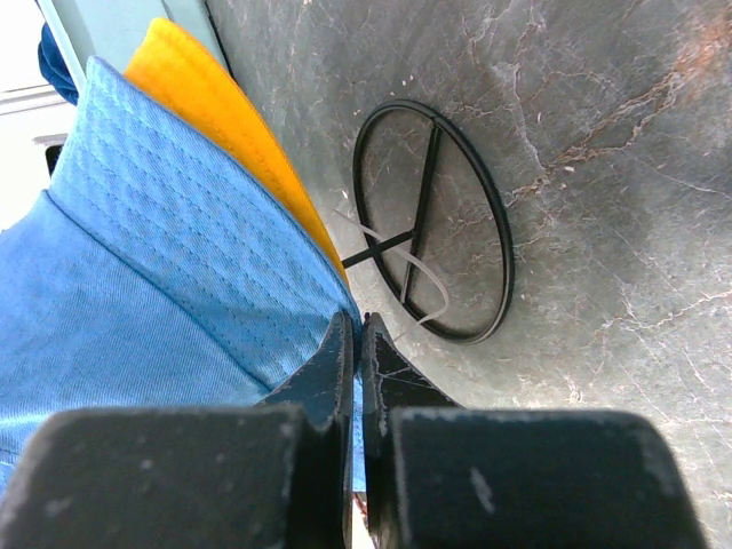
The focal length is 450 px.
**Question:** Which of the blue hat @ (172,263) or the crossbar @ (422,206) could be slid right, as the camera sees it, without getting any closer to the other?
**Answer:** The crossbar.

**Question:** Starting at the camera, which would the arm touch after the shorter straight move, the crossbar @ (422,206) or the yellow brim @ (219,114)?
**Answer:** The yellow brim.

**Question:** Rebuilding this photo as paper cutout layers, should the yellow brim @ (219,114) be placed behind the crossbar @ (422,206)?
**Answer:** No.

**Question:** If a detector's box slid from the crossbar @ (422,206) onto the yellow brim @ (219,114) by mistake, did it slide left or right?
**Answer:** Left.

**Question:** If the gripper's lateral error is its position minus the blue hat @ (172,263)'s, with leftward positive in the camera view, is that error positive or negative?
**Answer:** Negative.

